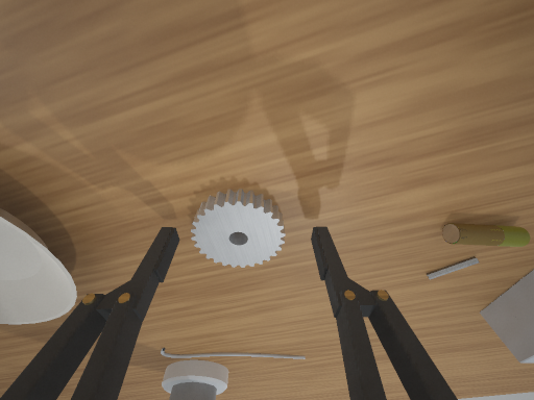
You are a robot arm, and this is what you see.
**Question:** How big is the gap between the gripper tips and the spot at pixel <527, 224>? (in mm) Number only.
**Answer:** 200

**Question:** gripper to the battery at pixel <485, 234>: go left or go right?
**Answer:** right

**Question:** How far do I shift left or right to line up with the gear at pixel <238, 219>? (in mm) Number only. Use signs: + is right.
**Answer:** -3

**Question:** Tell me how far into the scene the gear at pixel <238, 219> sits, measured from the camera. (in mm) Number only.
**Answer:** 129

**Question:** I need to know whether the driver bit at pixel <453, 267> is less than 300 millimetres from the hand's fingertips. (Y/N)
**Answer:** Y

